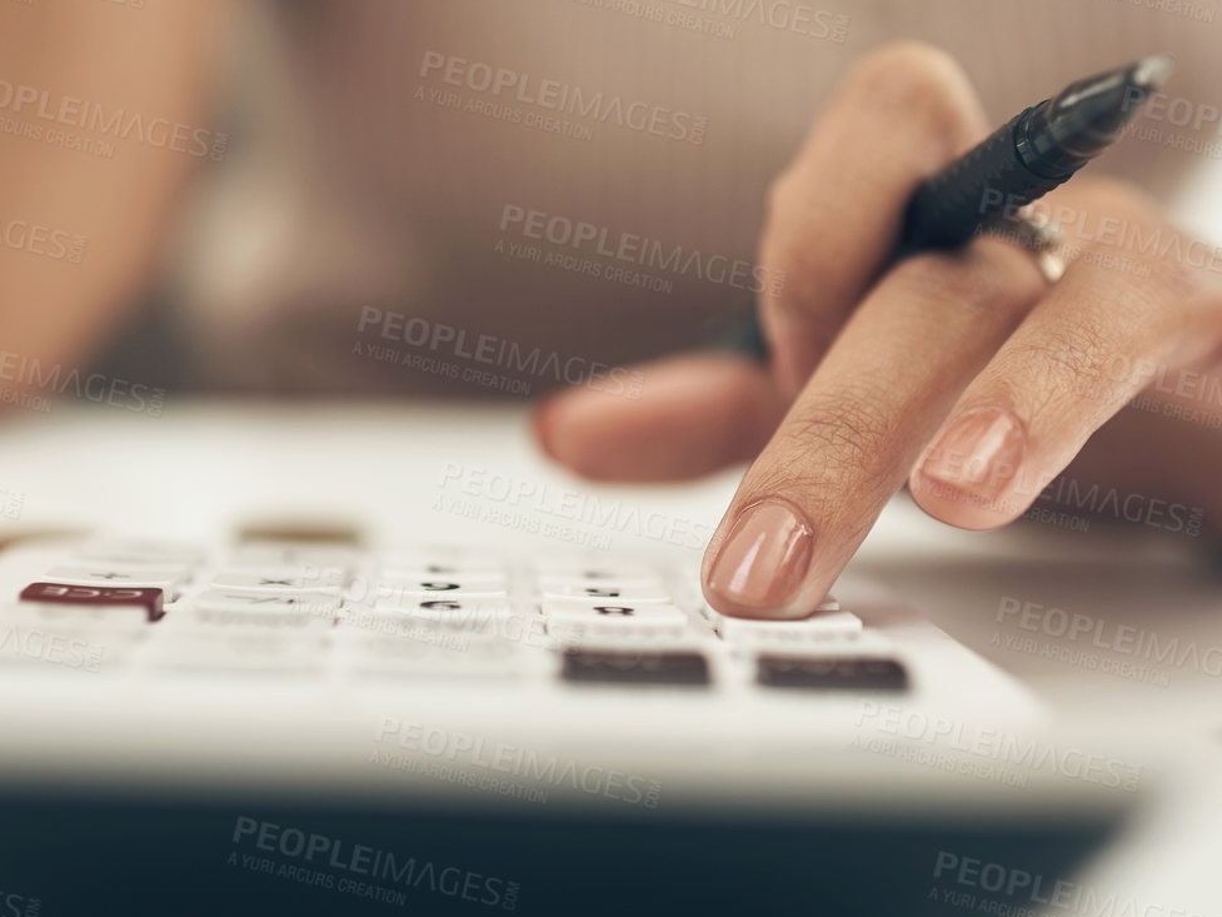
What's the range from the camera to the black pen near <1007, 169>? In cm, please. 23.5cm
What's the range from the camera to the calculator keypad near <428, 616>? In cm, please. 20.1cm
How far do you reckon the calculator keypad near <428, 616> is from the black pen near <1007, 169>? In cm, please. 11.2cm
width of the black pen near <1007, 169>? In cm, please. 1.2cm
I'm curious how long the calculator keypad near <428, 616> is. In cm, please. 11.6cm
